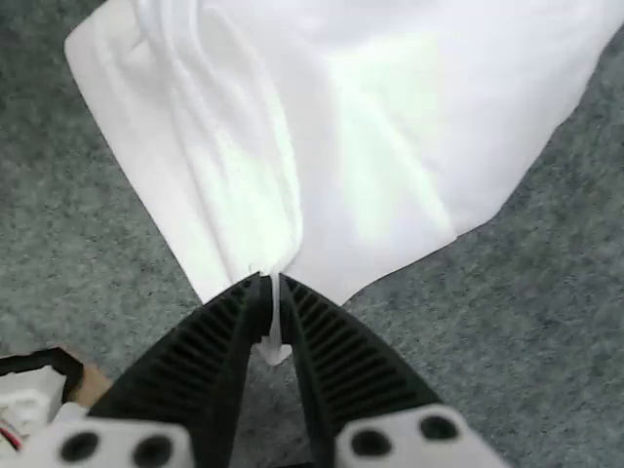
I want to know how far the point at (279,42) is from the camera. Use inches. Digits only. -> 5.8
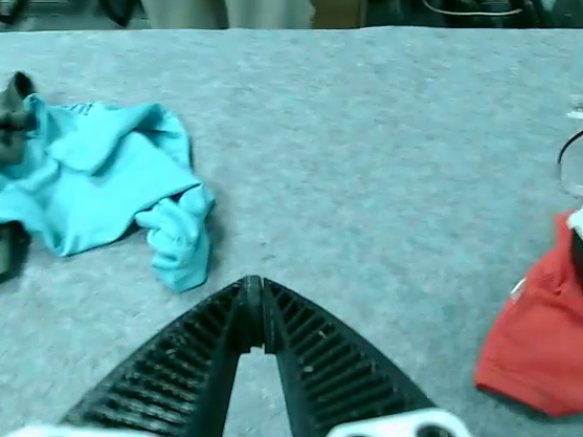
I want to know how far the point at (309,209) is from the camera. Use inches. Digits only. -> 16.0
